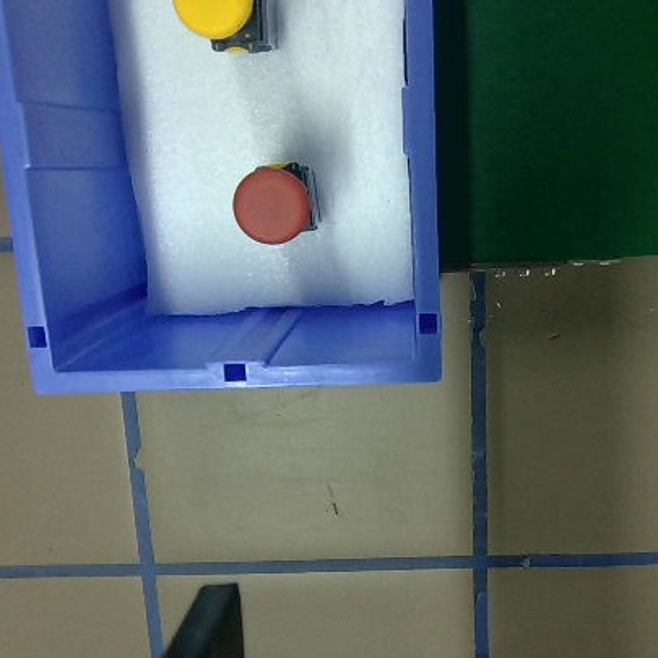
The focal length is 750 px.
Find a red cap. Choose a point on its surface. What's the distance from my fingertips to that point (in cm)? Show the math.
Where the fingertips would meet: pixel (465, 598), depth: about 16.0 cm
Red cap: pixel (270, 202), depth: about 37.6 cm
Ahead = object depth - fingertip depth = 37.6 - 16.0 = 21.6 cm
Right of the fingertips: about -8.1 cm
Down from the fingertips: about -12.0 cm
Straight-line distance = sqrt(ahead^2 + right^2 + down^2) = sqrt(21.6^2 + (-8.1)^2 + (-12.0)^2) = 26.0 cm
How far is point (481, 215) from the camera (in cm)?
41.4
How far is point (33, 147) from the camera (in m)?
0.352
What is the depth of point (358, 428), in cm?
52.0
